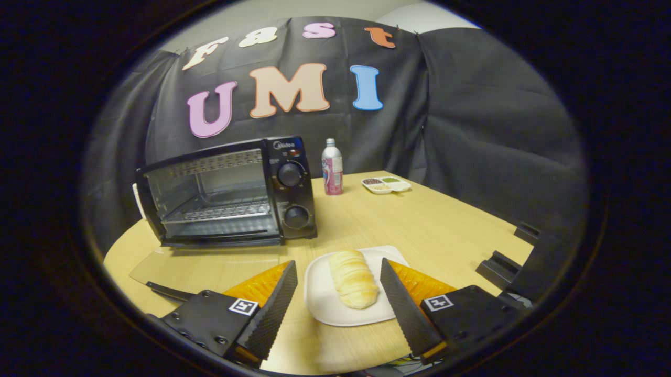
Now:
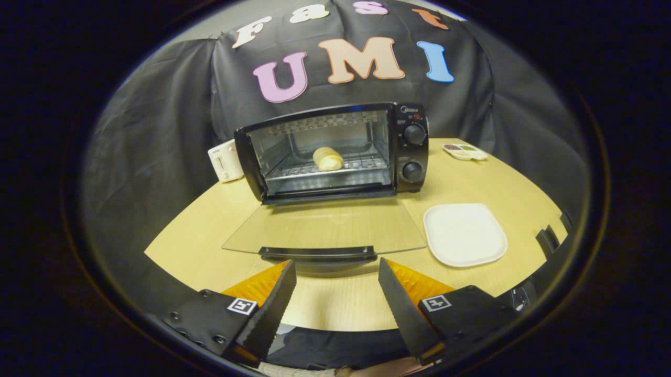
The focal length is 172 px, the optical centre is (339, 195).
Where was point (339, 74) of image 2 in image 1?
[261, 108]
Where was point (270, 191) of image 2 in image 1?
[169, 234]
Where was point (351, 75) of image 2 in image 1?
[273, 109]
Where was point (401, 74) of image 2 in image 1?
[326, 105]
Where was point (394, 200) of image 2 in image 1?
[284, 248]
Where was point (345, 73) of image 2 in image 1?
[267, 106]
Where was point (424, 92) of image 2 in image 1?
[348, 124]
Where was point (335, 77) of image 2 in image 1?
[257, 111]
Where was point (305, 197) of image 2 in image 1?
[199, 243]
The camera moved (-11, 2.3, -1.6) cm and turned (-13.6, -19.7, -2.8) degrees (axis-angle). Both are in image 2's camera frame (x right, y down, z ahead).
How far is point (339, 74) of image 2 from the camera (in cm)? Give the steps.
Match in image 1: (261, 108)
Lens distortion: too large to triangulate
Depth ≈ 57.4 cm
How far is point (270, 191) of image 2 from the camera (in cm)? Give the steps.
Match in image 1: (169, 234)
Lens distortion: too large to triangulate
Depth ≈ 32.8 cm
